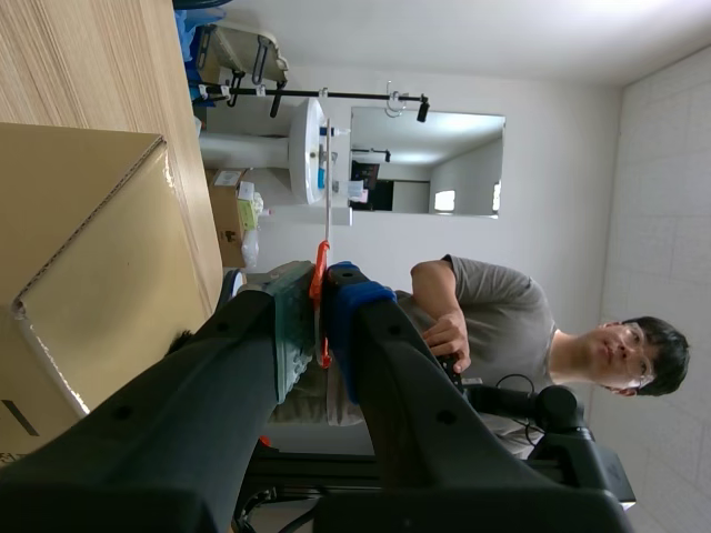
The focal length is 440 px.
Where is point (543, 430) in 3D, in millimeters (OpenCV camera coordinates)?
(389, 358, 925)

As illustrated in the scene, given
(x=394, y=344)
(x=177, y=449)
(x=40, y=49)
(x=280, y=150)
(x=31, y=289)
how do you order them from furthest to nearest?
(x=280, y=150) → (x=40, y=49) → (x=31, y=289) → (x=394, y=344) → (x=177, y=449)

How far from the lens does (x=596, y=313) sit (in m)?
2.453

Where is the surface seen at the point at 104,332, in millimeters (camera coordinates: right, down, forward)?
(-87, 23, 146)

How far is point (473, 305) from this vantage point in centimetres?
102.8

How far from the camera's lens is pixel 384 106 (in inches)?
93.97

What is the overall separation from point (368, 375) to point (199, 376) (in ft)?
0.118

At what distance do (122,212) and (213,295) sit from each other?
0.465 meters

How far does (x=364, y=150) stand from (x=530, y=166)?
97.3 centimetres

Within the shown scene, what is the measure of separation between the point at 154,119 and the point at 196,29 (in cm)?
160.0

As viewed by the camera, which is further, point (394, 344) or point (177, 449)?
point (394, 344)

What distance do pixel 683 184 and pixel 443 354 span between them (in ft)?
6.069

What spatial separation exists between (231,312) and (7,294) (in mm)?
58

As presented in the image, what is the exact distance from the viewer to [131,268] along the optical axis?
0.161 metres

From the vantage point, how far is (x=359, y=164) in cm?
267.4

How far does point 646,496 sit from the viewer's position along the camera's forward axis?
2.058 meters

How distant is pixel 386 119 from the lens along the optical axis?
8.124ft

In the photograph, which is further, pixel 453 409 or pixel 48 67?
pixel 48 67

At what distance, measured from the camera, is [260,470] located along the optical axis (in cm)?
81.3

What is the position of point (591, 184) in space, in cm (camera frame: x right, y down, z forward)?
(125.8, -43.3, 236.6)

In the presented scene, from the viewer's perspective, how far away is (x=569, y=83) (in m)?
2.299

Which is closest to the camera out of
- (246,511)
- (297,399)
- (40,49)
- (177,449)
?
(177,449)
